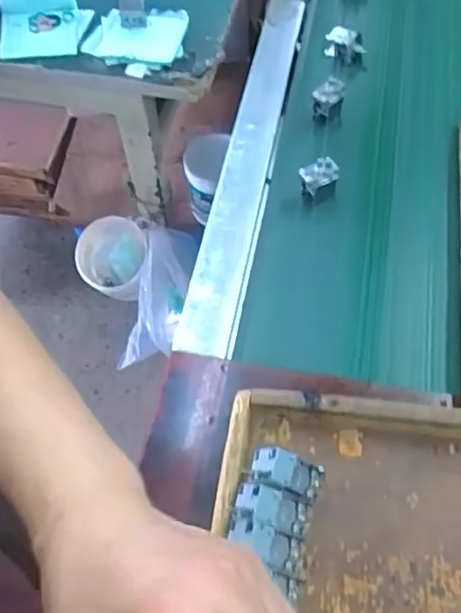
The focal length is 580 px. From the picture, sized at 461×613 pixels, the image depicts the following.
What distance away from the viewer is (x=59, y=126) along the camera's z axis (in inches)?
50.07

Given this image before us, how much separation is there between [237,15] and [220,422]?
94.2cm

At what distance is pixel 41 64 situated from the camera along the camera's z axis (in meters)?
0.691

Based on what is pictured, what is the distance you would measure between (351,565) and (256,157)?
42.2 cm

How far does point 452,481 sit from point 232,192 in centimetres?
35.1

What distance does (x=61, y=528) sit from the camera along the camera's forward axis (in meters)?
0.255

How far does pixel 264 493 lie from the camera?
38.7 centimetres

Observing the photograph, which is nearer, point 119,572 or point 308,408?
point 119,572

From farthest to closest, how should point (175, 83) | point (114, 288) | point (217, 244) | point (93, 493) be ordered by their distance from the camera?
point (114, 288), point (175, 83), point (217, 244), point (93, 493)

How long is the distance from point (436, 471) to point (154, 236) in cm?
58.6

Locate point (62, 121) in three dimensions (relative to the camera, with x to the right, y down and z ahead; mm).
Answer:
(-352, -391, 1263)

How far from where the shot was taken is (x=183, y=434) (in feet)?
1.607

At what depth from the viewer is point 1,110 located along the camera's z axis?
1238 millimetres

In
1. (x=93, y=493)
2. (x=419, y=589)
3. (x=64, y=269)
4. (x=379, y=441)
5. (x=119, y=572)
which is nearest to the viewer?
(x=119, y=572)

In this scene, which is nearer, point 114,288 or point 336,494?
point 336,494

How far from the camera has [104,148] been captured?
3.863 ft

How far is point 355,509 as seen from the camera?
1.384ft

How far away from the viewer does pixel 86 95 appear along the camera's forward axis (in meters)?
0.713

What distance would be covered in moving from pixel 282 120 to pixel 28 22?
336 mm

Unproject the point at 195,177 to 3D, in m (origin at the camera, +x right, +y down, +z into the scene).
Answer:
(-0.059, -0.222, 1.009)

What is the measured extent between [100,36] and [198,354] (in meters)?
0.422

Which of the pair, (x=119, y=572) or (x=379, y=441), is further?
(x=379, y=441)

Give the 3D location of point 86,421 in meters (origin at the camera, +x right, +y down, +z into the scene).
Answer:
(-0.071, 0.057, 0.298)
